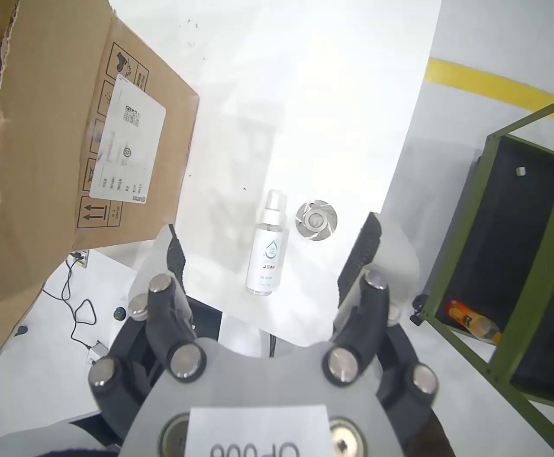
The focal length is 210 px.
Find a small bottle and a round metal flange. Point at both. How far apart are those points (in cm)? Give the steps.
Small bottle: pixel (268, 237), depth ≈ 27.1 cm
Round metal flange: pixel (316, 218), depth ≈ 29.2 cm
Offset in the image plane ≈ 7.2 cm
Depth offset = 29.2 − 27.1 = 2.1 cm
Total distance = √(offset in the image plane² + depth offset²) = √(7.2² + 2.1²) = 7.5 cm
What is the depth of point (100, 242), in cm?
23.0
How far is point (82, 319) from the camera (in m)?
1.21
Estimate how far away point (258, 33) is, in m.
0.30
